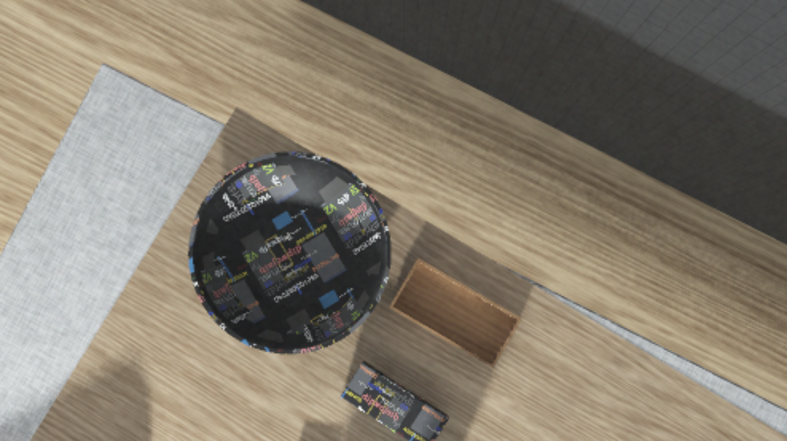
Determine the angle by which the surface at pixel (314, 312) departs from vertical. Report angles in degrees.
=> 50
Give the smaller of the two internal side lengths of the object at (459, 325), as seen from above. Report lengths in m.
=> 0.05
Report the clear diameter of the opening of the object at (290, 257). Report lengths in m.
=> 0.16
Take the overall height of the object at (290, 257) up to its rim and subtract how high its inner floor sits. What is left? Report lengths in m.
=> 0.05
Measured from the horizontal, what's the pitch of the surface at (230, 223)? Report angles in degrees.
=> 46
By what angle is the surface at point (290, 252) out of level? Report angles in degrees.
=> 0
